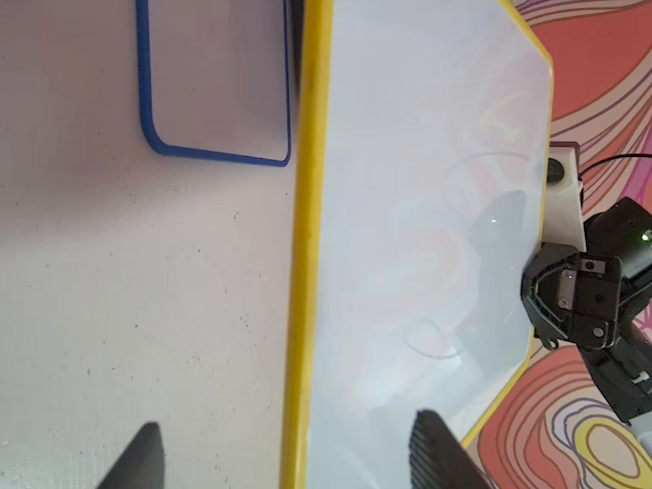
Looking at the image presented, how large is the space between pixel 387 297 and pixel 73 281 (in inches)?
5.88

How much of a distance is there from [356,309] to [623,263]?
37.7 cm

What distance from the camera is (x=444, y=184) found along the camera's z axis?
7.12 inches

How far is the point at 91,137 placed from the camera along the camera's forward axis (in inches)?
8.27

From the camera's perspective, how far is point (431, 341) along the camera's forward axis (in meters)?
0.193

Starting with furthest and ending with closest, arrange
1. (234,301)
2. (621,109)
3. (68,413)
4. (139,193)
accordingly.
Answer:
1. (621,109)
2. (234,301)
3. (139,193)
4. (68,413)

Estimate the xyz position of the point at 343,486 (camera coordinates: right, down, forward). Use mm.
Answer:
(4, 68, 145)

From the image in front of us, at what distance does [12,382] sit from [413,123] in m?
0.184

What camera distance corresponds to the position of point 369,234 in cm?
13.4

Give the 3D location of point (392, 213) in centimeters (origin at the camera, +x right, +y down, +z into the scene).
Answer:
(2.0, -1.0, 14.5)

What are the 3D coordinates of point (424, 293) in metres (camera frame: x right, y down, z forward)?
(0.036, 0.017, 0.179)

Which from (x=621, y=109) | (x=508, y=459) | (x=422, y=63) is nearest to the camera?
(x=422, y=63)

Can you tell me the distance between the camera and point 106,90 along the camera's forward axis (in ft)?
0.716

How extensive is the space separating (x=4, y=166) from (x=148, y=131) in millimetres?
89

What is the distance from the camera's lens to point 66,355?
7.96 inches

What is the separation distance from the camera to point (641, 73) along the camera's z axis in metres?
0.712

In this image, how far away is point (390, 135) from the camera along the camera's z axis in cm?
13.5

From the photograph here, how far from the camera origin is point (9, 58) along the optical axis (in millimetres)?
167

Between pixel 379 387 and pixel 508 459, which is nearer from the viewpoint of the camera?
pixel 379 387

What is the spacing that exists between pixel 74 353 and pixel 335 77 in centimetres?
18.0

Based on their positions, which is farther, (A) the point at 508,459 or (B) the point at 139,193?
(A) the point at 508,459

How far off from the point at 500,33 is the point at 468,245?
96 millimetres
